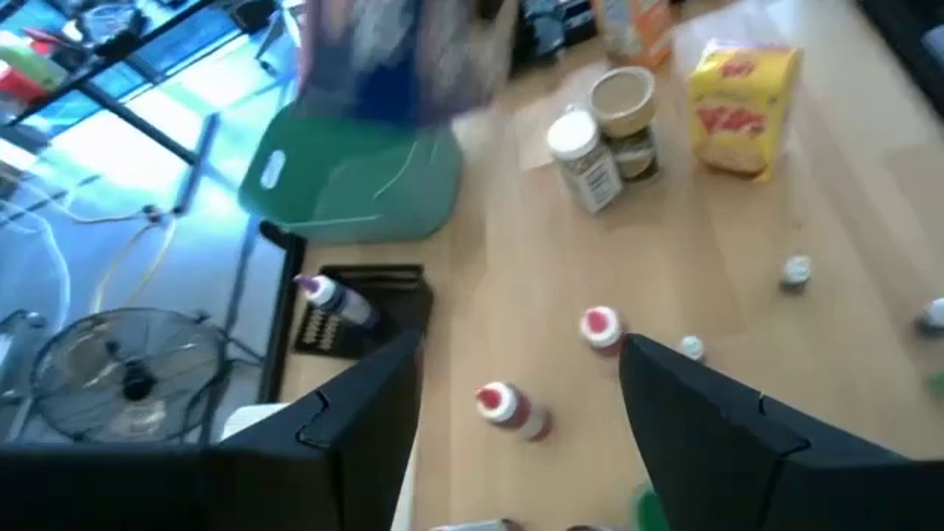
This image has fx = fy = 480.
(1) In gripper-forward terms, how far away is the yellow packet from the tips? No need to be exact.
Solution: 30 centimetres
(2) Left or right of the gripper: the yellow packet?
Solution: right
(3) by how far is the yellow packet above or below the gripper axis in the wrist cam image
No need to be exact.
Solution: up by 7 centimetres
